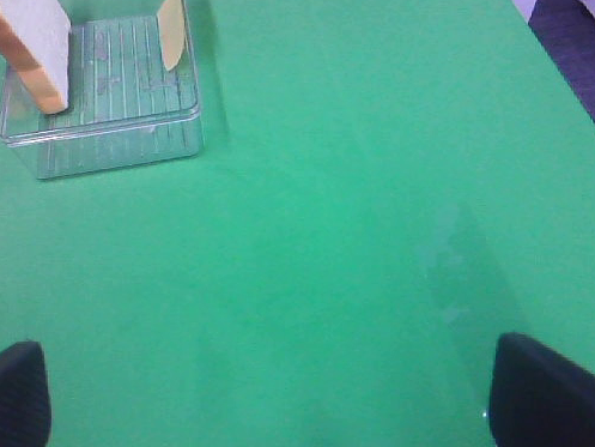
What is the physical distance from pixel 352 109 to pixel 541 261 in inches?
6.75

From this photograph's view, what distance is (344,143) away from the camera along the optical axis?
0.434m

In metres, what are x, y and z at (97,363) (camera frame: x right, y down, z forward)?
(-0.115, 0.080, 0.339)

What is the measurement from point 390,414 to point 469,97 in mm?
251

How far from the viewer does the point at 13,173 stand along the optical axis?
0.421 m

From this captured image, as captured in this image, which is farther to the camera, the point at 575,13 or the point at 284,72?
the point at 575,13

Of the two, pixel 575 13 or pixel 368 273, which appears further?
pixel 575 13

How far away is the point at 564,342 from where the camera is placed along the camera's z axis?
346mm

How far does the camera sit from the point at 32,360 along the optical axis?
10.8 centimetres

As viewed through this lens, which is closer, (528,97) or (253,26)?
(528,97)

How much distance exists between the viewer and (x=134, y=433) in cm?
31.7

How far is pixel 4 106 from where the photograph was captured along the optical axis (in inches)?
15.93

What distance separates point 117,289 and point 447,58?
0.310m

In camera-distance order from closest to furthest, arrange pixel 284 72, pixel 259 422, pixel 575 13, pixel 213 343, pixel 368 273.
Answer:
pixel 259 422
pixel 213 343
pixel 368 273
pixel 284 72
pixel 575 13

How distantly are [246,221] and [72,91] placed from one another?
0.191 m

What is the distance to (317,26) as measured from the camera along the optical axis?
51.0 centimetres

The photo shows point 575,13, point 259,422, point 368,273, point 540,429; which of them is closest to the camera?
point 540,429

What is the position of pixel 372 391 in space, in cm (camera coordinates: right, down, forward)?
(4.1, 9.1, 33.0)

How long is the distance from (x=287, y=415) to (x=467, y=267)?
5.61 inches

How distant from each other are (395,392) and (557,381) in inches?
9.38

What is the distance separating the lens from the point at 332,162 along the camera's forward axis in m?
0.424

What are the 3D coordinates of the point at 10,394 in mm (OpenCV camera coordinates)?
(-48, 29, 99)

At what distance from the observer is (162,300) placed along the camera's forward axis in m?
0.362
